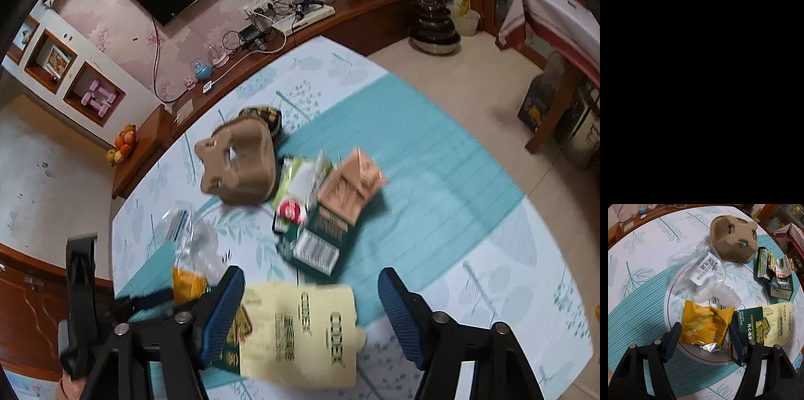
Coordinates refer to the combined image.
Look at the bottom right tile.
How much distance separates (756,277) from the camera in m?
0.175

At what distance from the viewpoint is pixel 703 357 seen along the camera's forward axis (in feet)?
0.444

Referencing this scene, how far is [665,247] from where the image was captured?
0.156 m

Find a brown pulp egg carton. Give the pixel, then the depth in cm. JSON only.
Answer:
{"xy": [734, 237], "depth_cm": 11.1}

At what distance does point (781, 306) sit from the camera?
0.138m

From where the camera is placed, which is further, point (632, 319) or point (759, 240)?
point (759, 240)

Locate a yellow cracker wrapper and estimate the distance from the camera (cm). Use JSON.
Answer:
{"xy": [706, 326], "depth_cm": 12.4}

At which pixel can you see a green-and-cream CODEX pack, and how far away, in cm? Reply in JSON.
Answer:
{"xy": [764, 323], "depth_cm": 12.8}

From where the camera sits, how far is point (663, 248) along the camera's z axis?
15.5 centimetres

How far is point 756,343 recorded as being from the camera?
7.2 centimetres

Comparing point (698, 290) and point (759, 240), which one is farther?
point (759, 240)

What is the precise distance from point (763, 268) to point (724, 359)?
0.190 metres

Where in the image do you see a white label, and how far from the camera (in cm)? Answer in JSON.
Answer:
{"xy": [699, 270], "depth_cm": 11.5}

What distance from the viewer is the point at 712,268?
0.119 m

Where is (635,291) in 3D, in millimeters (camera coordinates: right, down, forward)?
(-129, -19, 134)

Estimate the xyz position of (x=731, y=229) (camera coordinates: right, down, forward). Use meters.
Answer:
(0.039, -0.110, 0.107)

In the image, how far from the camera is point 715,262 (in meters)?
0.118

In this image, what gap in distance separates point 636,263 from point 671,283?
98 mm

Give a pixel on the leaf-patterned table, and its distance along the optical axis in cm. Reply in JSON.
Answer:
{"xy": [632, 279], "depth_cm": 13.6}

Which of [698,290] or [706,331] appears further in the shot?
[698,290]

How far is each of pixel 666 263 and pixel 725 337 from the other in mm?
161

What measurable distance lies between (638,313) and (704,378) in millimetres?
166
